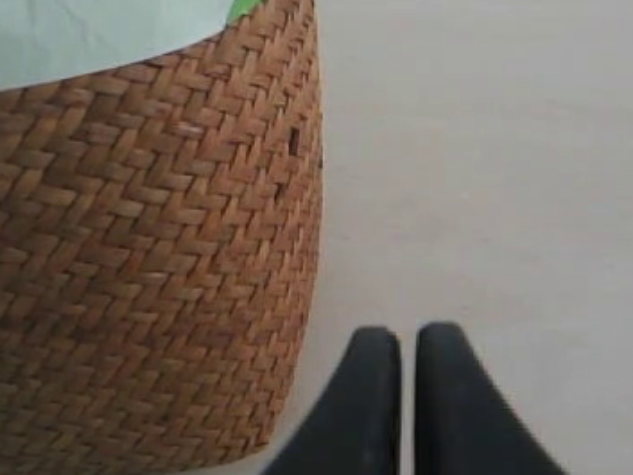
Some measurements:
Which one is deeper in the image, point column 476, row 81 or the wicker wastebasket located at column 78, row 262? Point column 476, row 81 lies farther out.
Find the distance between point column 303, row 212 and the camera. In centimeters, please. About 30.7 centimeters from the camera.
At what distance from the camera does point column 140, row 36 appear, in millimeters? About 208 millimeters from the camera.
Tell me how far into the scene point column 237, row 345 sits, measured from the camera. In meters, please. Estimated at 0.280 meters.
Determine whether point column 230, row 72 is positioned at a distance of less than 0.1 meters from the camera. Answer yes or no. No.
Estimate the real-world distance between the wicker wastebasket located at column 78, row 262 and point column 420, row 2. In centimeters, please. That's roughly 37.1 centimeters.
